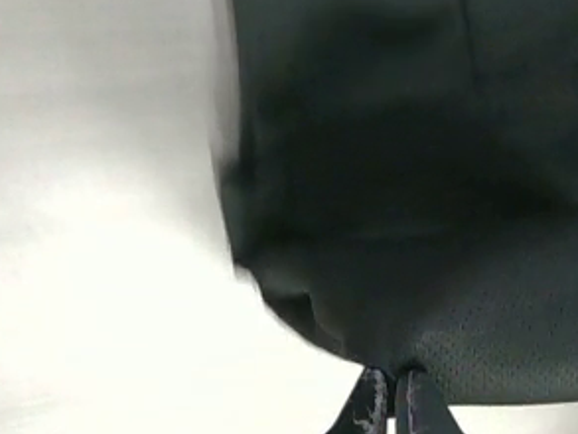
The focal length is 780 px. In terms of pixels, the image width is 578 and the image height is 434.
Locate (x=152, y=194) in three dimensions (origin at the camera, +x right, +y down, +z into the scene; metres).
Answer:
(-0.045, -0.007, 0.274)

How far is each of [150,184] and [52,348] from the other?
2.67 inches

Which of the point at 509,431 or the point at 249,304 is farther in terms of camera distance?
the point at 509,431

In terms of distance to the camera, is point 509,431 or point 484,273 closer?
point 484,273

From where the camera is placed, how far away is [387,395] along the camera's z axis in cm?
12.7

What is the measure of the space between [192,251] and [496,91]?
12.6 cm

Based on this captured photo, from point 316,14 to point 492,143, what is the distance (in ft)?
0.263

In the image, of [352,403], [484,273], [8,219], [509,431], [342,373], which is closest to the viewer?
[352,403]

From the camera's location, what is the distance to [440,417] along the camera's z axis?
11.2cm

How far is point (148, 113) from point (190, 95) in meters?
0.015

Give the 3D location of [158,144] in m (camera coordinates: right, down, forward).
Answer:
(-0.042, -0.023, 0.269)

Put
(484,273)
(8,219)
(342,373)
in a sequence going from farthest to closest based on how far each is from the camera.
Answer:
(342,373) > (8,219) > (484,273)

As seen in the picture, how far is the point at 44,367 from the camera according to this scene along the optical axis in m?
0.284

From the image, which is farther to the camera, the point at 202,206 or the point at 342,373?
the point at 342,373

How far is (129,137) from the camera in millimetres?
266

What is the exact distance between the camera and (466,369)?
14.6 cm

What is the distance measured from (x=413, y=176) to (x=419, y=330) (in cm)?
14.2

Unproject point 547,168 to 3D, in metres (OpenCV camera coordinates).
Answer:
(0.099, -0.019, 0.288)

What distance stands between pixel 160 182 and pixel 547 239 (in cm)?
14.7

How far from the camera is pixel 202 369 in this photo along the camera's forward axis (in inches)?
11.75

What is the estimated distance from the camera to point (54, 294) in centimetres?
27.7

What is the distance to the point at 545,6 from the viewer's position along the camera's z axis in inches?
11.13

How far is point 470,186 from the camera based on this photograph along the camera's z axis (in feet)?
0.930
